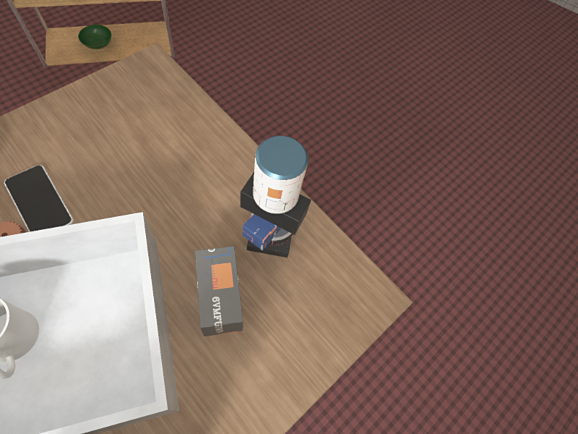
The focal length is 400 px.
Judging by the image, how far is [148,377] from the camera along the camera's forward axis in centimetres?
65.6

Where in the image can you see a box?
(218, 291)

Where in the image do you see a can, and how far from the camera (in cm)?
[279,173], 54.4 cm

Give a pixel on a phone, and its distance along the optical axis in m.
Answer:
(37,200), 0.764 m

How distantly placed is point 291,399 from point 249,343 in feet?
0.37

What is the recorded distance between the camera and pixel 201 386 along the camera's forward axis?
661mm

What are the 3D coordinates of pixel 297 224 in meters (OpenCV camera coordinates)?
(0.013, 0.012, 0.649)

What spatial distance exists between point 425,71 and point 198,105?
174.5 cm

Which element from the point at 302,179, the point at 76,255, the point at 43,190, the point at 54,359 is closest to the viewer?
the point at 302,179

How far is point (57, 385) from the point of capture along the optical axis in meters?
0.64

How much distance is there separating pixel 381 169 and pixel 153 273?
1.47 meters

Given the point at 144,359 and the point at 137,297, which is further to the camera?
the point at 137,297

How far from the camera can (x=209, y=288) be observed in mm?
658

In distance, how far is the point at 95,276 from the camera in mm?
718

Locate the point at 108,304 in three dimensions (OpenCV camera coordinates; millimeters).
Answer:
(-313, 152, 699)

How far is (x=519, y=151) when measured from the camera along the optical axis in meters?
2.07

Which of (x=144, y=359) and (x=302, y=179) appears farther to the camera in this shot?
(x=144, y=359)

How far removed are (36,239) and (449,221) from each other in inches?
65.18

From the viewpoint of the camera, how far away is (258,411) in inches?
25.74

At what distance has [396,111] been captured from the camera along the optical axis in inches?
82.70
